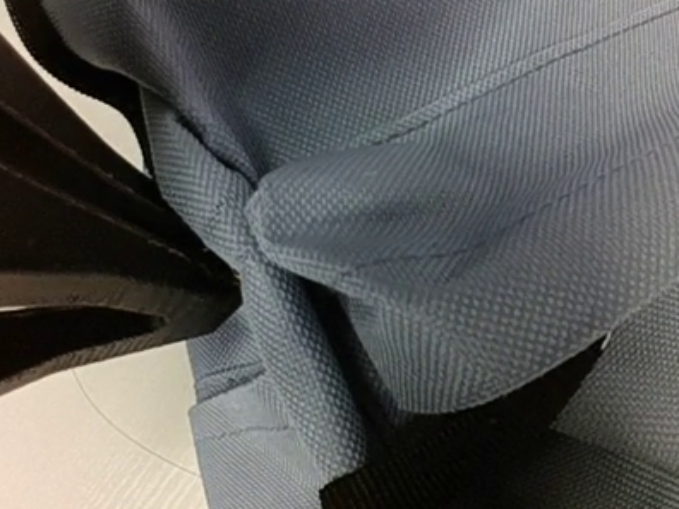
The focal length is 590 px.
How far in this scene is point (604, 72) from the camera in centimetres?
11.4

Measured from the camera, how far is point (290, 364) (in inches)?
3.69

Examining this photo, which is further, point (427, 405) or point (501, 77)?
point (501, 77)

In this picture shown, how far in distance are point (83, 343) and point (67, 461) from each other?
0.16 meters

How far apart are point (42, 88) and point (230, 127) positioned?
0.03 meters

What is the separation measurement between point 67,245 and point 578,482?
0.305 ft

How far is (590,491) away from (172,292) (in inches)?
3.23

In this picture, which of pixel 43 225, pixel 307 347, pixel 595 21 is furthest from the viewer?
pixel 595 21

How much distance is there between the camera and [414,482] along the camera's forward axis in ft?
0.28

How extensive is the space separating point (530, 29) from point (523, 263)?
0.199ft

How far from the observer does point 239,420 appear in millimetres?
119

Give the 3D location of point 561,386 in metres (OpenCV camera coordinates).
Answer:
(0.035, 0.021, 0.088)

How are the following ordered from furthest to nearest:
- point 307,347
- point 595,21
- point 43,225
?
1. point 595,21
2. point 307,347
3. point 43,225

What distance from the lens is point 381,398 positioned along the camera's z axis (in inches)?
3.65

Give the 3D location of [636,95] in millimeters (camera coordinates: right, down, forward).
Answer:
(63, -34, 112)

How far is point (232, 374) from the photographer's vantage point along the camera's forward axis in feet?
0.40

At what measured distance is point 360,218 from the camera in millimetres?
96

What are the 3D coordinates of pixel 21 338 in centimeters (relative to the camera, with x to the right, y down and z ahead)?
(-5.5, 1.5, 9.2)

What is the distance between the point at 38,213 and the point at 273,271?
0.128 ft

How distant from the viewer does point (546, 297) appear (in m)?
0.08

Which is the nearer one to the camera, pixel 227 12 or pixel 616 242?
pixel 616 242

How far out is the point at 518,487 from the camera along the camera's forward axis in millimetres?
95
